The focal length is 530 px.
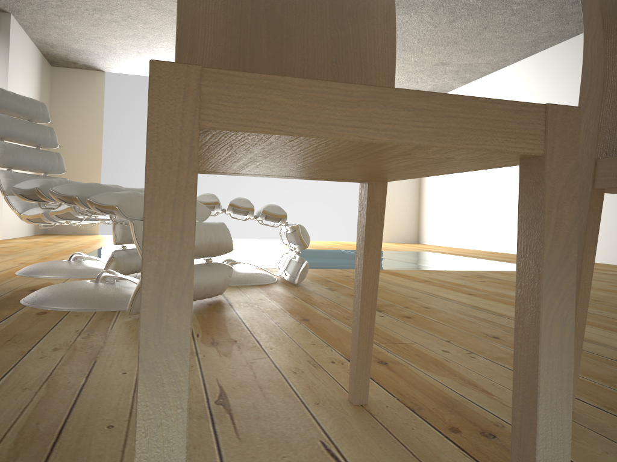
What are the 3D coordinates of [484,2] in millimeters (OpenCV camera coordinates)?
(1668, -2013, 5055)

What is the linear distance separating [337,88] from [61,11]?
20.2 feet

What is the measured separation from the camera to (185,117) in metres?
0.42

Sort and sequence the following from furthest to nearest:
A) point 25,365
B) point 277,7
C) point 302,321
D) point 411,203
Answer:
point 411,203, point 302,321, point 25,365, point 277,7

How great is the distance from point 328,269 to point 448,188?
5.25m

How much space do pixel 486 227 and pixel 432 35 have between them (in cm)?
279

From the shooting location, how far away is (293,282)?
101 inches

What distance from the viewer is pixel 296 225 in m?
2.56

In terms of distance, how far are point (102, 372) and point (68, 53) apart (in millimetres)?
7112

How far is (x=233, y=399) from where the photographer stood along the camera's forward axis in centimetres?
93

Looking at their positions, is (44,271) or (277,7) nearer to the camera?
(277,7)

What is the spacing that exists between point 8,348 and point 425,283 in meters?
2.15

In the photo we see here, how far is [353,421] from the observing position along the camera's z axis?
2.80 feet

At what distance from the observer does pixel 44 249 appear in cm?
447

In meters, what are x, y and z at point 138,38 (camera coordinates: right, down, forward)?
(-2.05, -2.13, 6.42)

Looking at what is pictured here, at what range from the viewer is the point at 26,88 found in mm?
6506

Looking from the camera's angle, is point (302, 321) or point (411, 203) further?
point (411, 203)

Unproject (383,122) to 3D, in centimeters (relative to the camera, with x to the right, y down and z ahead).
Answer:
(7, -8, 47)

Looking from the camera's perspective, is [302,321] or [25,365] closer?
[25,365]

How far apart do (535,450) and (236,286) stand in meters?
2.07

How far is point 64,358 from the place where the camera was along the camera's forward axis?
1.16 meters

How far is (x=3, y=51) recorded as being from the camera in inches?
226

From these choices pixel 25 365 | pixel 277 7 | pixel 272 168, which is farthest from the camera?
pixel 25 365
